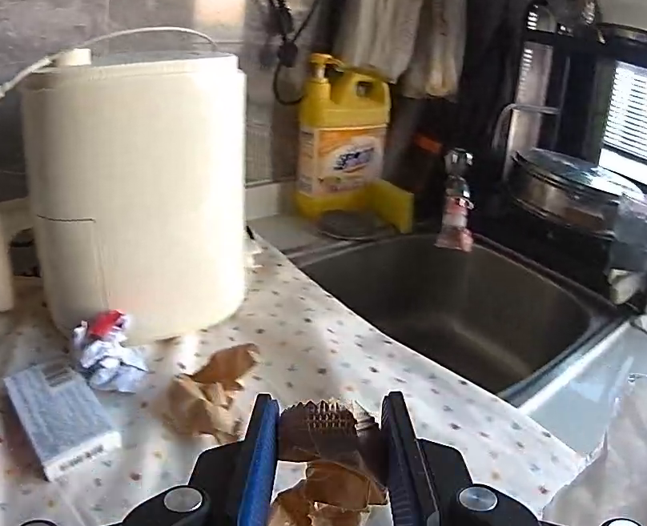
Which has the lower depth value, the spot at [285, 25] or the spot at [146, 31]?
The spot at [146, 31] is nearer the lens.
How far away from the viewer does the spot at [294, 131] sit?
73.8 centimeters, roughly.
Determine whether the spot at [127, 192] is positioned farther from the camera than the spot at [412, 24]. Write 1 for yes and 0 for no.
0
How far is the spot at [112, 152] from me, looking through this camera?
I'd estimate 34.8 centimeters.
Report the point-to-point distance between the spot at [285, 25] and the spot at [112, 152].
Roughly 39.7 centimeters in a straight line.
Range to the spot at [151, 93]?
Around 34.4 centimeters.
